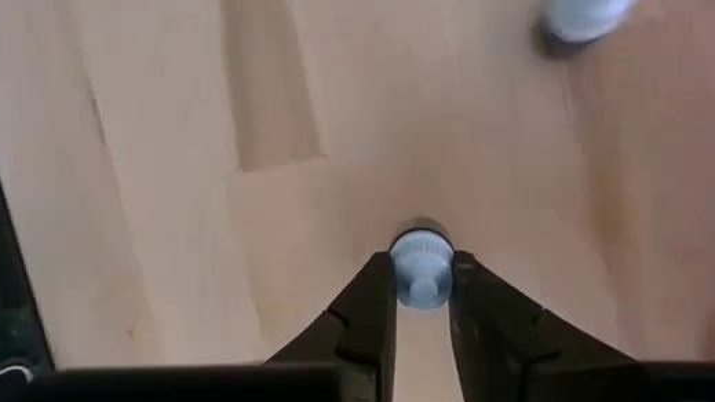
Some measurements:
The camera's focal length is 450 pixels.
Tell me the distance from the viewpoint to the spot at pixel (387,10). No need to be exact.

Around 0.14 m.

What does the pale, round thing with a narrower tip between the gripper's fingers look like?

It looks like the whitish cap of a small bottle or tube.

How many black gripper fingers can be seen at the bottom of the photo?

There are two black gripper fingers.

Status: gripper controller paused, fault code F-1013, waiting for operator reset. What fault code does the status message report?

Fault code F-1013

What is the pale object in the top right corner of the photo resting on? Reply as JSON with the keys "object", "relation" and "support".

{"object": "pale object in the top right corner", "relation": "on", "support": "wooden surface"}

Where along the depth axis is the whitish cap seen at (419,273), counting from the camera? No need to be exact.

Around 0.10 m.

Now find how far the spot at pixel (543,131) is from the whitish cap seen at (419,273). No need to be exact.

Around 0.07 m.

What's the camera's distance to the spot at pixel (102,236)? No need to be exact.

Around 0.18 m.

